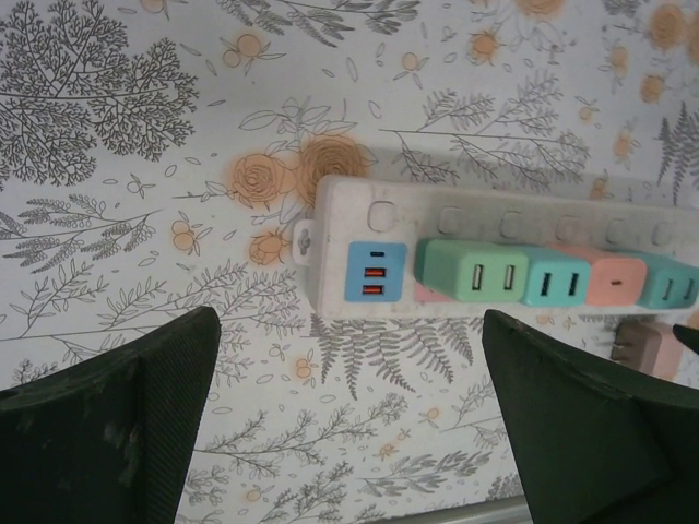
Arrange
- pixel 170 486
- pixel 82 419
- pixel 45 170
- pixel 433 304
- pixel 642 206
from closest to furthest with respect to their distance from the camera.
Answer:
pixel 82 419, pixel 170 486, pixel 45 170, pixel 433 304, pixel 642 206

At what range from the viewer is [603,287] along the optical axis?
0.762ft

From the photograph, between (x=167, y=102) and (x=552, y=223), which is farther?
(x=552, y=223)

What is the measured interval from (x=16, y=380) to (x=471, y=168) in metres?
0.287

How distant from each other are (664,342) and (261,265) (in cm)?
31.1

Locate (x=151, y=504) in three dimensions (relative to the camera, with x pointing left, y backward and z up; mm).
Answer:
(46, -101, -58)

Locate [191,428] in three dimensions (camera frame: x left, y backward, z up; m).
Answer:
(0.045, -0.124, -0.048)

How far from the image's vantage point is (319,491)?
0.986 ft

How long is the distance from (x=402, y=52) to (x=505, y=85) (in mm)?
72

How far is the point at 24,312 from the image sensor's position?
21.8 centimetres

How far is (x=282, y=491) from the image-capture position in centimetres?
29.1

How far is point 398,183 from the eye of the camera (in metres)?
0.229

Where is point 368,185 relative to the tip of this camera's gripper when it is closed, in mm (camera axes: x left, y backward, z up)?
(-11, -74, 59)

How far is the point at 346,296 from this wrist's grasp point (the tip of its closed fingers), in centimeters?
8.5

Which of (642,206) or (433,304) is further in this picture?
(642,206)

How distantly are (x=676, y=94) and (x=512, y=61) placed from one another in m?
0.142

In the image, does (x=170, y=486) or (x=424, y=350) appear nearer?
(x=170, y=486)

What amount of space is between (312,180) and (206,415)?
0.514 ft

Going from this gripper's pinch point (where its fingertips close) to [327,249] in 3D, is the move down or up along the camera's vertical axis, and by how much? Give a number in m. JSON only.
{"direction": "up", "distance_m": 0.026}

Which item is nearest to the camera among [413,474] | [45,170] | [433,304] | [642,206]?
[45,170]

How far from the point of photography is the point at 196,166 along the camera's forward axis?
0.225 m

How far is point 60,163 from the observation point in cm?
20.7

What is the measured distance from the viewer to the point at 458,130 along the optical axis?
0.263 metres

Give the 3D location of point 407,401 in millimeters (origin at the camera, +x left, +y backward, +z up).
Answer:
(-44, -303, -98)

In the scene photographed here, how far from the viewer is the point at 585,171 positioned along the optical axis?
299 millimetres

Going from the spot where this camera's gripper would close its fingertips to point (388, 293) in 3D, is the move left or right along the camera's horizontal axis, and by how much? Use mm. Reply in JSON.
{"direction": "right", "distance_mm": 23}

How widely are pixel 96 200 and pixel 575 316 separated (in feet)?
1.093
